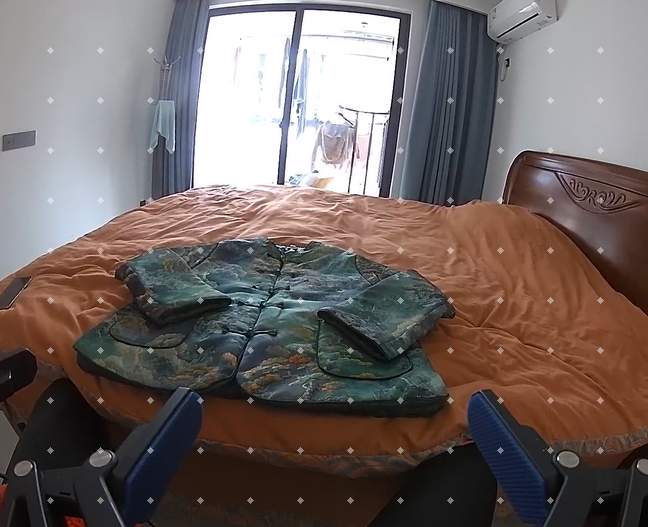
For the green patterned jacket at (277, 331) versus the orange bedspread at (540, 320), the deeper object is the orange bedspread.
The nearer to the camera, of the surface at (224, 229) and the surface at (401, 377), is the surface at (401, 377).
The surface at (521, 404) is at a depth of 36.1 cm.
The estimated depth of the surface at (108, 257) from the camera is 73.3 cm.
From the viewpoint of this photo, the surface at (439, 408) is 36.7 cm away.
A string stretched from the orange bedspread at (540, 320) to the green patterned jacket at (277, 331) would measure 62.2 cm.
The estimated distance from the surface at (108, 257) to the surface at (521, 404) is 96.6 cm.
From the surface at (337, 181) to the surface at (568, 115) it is 231.9 cm.
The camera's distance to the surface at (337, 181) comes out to 328.6 cm.
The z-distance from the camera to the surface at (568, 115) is 139.4 cm.
